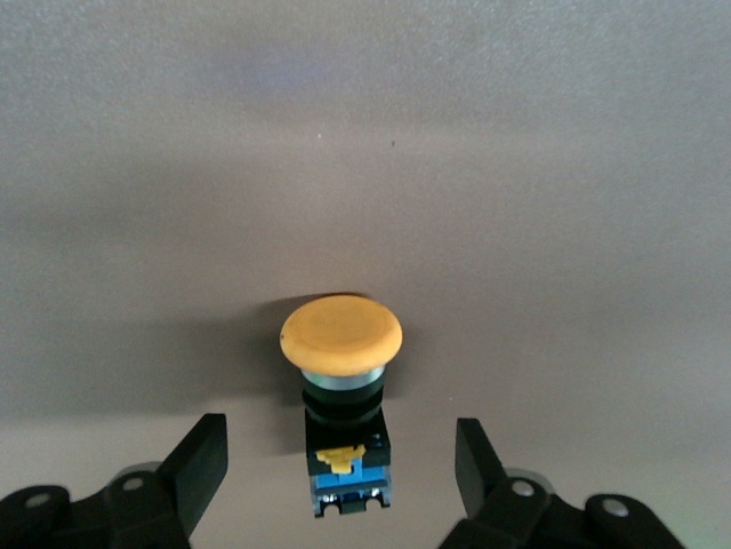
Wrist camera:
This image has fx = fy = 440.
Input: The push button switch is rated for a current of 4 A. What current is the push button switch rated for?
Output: The push button switch is rated for 4 A.
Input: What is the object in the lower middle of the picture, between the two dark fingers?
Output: A push button switch with a mushroom-shaped top.
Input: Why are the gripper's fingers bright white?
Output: They aren't white; they're black.
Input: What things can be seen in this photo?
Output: A push button switch with a round top sits on a plain grey surface between two black gripper fingers.
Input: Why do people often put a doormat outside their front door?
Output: It lets people wipe dirt and water off their shoes before they come inside.
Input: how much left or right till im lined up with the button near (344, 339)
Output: right: 0.1 inches
